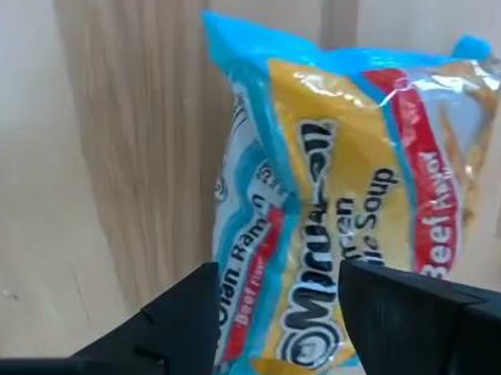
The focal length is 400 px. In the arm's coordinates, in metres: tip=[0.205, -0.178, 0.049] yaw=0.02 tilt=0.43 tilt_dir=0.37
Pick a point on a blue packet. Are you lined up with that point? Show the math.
Blue packet: pixel (337, 233)
Spot straight below the gripper: (261, 268)
Error right in the picture ≈ 0.024 m
Error up in the picture ≈ 0.009 m
Picture right, in the arm's axes = (cos(yaw), sin(yaw)) = (cos(0.02), sin(0.02)) = (1.000, 0.020)
Picture up, in the arm's axes = (-sin(yaw), cos(yaw)) = (-0.020, 1.000)
Move = error right × picture right + error up × picture up = 0.024 × (1.000, 0.020) + 0.009 × (-0.020, 1.000) = (0.024, 0.009) m
Target = tip + move = (0.205, -0.178) + (0.024, 0.009) = (0.229, -0.169) m
Length of the move = √(0.024² + 0.009²) = 0.026 m
Lined up (within 0.02 m)? 0.026 ≥ 0.02, so no
